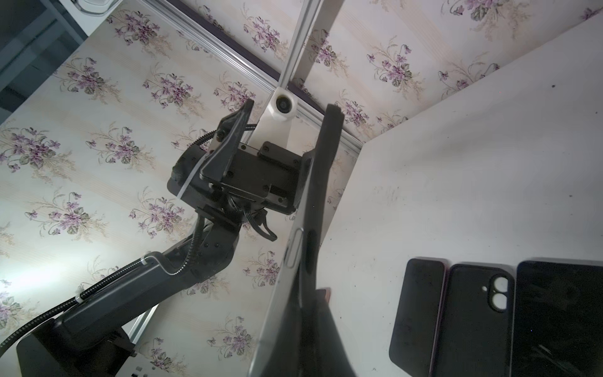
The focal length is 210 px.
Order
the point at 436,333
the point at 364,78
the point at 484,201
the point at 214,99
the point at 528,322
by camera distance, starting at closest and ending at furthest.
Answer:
1. the point at 528,322
2. the point at 436,333
3. the point at 484,201
4. the point at 364,78
5. the point at 214,99

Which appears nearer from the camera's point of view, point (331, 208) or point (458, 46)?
point (458, 46)

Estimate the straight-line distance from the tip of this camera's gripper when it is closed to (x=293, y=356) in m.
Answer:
0.035

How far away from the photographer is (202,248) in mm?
284

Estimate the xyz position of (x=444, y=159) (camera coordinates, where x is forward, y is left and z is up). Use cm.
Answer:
(42.3, -27.7, 5.1)

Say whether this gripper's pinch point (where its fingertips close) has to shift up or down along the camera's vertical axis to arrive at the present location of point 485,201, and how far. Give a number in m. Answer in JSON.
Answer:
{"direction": "up", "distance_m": 0.030}

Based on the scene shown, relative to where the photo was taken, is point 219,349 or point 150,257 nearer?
point 150,257

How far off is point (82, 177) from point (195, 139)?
31.3cm

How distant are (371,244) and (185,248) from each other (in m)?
0.384

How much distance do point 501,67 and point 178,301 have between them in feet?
3.199

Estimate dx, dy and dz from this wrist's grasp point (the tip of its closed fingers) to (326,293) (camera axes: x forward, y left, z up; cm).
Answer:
(46.0, -5.5, -21.1)

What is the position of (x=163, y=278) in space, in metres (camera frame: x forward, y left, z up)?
(0.284, 0.192, -0.115)

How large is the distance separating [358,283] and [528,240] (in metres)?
0.301

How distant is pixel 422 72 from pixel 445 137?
0.618ft

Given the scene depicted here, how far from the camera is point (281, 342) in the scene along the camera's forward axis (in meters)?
0.066

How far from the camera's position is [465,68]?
46.8 centimetres

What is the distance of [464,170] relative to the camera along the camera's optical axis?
367 mm

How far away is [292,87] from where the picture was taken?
0.822m

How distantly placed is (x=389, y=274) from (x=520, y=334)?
204 mm

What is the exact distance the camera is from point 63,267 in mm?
562

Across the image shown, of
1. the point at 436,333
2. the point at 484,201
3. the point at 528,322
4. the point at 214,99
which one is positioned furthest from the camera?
the point at 214,99

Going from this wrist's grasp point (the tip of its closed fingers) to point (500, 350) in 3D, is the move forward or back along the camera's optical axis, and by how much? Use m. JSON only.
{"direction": "forward", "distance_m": 0.122}

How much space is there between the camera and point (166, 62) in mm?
710

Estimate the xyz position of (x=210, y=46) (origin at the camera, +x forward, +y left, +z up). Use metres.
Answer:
(0.746, 0.336, 0.463)

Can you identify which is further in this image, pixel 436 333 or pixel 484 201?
pixel 484 201

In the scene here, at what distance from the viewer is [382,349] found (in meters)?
0.340

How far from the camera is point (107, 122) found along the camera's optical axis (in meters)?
0.638
